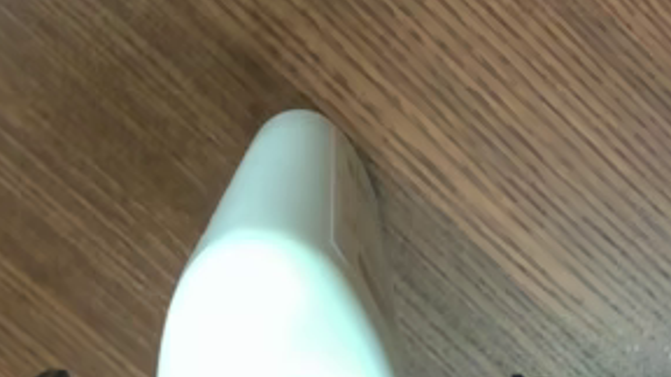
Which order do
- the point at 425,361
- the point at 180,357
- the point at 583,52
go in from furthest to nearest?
the point at 425,361
the point at 583,52
the point at 180,357

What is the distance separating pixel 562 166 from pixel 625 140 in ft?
0.052

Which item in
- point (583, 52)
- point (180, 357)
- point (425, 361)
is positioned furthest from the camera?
point (425, 361)

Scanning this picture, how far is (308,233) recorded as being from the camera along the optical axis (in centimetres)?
10.7

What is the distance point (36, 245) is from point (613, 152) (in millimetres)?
143

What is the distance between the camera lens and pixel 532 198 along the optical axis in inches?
7.27

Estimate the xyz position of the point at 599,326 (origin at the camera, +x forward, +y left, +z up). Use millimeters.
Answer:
(194, -66, -34)

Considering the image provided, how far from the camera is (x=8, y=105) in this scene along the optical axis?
177mm

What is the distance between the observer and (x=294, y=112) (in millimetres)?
176

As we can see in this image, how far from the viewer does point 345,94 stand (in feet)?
0.582

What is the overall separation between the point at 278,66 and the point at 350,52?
0.017 m

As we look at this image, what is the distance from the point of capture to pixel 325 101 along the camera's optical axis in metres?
0.178

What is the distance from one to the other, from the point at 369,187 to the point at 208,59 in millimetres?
48

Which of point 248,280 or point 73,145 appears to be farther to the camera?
point 73,145

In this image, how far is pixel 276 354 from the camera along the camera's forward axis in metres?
0.091

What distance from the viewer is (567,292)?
0.629 ft

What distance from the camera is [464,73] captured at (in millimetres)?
176

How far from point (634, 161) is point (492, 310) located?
1.97 inches

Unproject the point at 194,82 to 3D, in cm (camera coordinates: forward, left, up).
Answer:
(17.6, 3.3, 2.5)

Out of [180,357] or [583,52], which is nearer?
[180,357]

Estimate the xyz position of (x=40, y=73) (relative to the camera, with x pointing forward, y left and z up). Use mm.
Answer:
(175, 70, 27)

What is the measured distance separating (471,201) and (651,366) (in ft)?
0.212

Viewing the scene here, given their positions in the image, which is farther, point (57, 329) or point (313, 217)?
point (57, 329)
